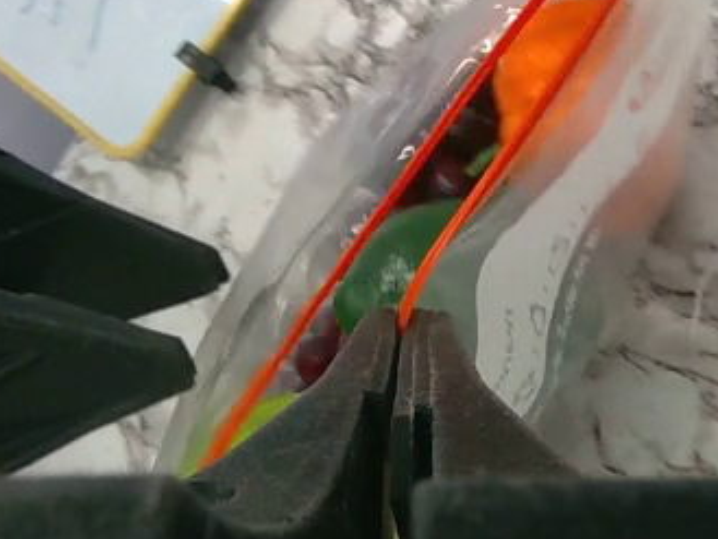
Question: How much more distant from the viewpoint is the spot at pixel (x=90, y=450) than the spot at pixel (x=79, y=396)? Roughly is fine.
Answer: About 12 inches.

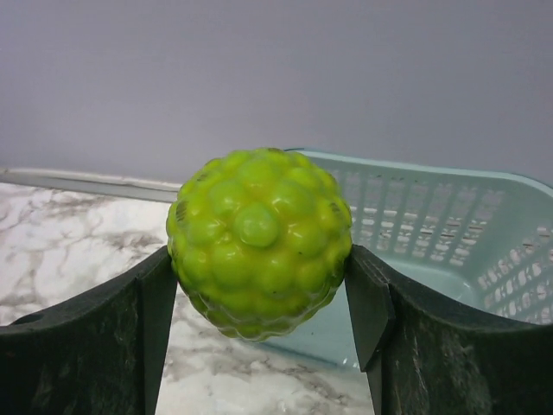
Question: How much more distant from the viewpoint is the spot at pixel (x=459, y=171) than the spot at pixel (x=355, y=322)? Roughly is fine.
Answer: About 7 inches.

